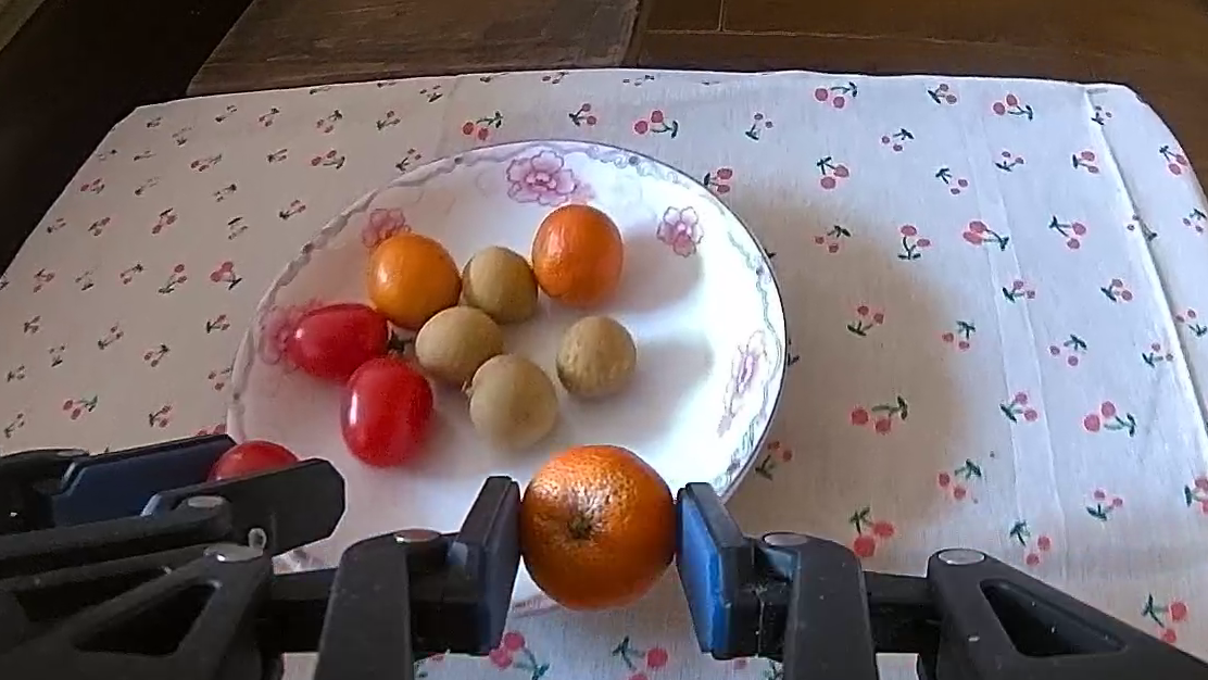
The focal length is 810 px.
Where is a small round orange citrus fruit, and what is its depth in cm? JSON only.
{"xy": [599, 527], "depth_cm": 13.4}
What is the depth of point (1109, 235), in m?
0.27
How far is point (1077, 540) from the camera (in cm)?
20.7
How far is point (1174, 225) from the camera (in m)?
0.27
